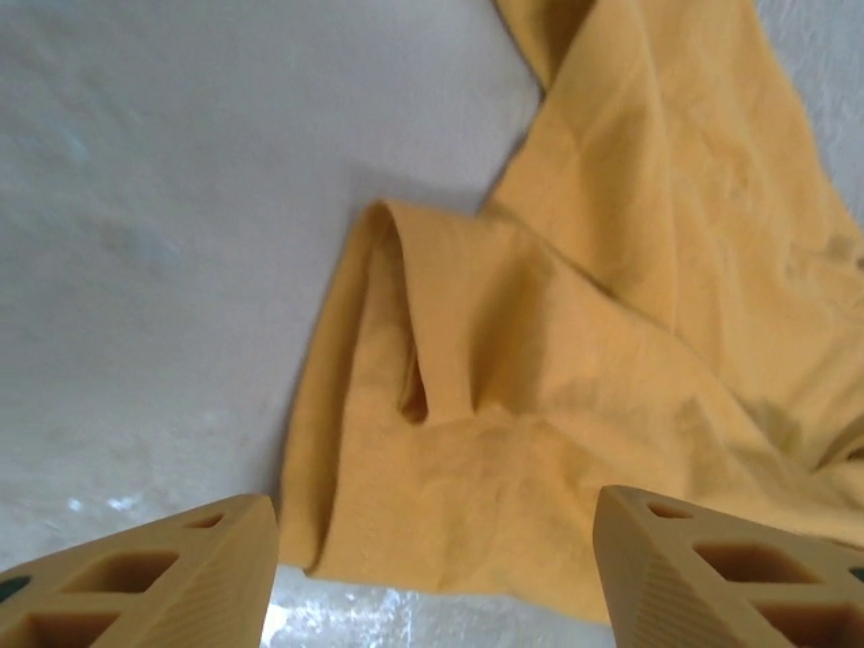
**Left or right of the claw is the yellow cloth seen at <643, 316>? Use a full sentence.**
To center on the yellow cloth seen at <643, 316>, the arm must translate right.

**Given the gripper's current pointing direction, how far ahead of the fingertips is the yellow cloth seen at <643, 316>? Use a full sentence.**
Along the gripper's pointing direction, the yellow cloth seen at <643, 316> lies ahead of the fingertips by 11.6 centimetres.

